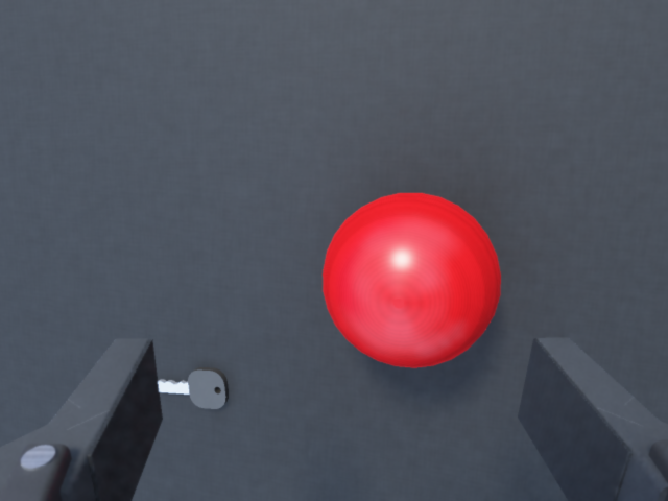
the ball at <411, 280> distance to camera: 15.7 cm
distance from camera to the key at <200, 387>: 25.8 cm
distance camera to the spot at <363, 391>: 24.0 cm
